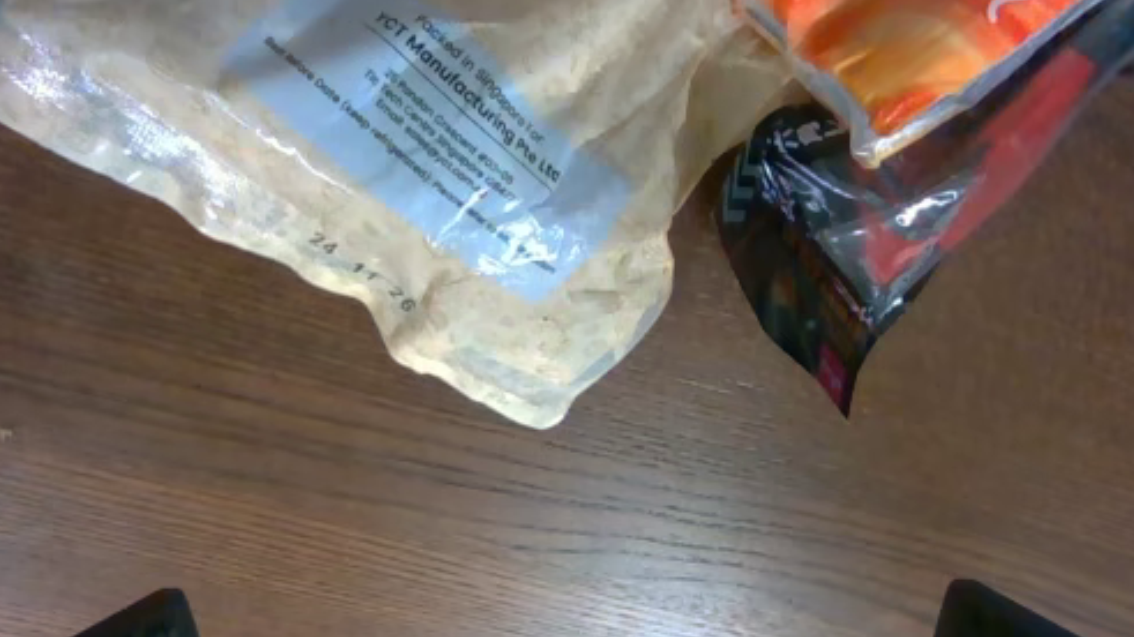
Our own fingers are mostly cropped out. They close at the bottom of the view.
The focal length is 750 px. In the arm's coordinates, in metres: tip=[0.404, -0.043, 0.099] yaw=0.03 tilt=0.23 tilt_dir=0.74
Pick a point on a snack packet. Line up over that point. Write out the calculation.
Snack packet: pixel (906, 24)
Going straight down, the gripper lands at: (502, 386)
Gap right in the image ≈ 0.072 m
Gap up in the image ≈ 0.080 m
Image right, in the arm's axes = (cos(yaw), sin(yaw)) = (cos(0.03), sin(0.03)) = (1.000, 0.030)
Image up, in the arm's axes = (-sin(yaw), cos(yaw)) = (-0.030, 1.000)
Move = gap right × image right + gap up × image up = 0.072 × (1.000, 0.030) + 0.080 × (-0.030, 1.000) = (0.070, 0.082) m
New position = tip + move = (0.404, -0.043) + (0.070, 0.082) = (0.474, 0.039) m
Length of the move = √(0.070² + 0.082²) = 0.108 m
Already lined up (within 0.02 m)? 0.108 ≥ 0.02, so no
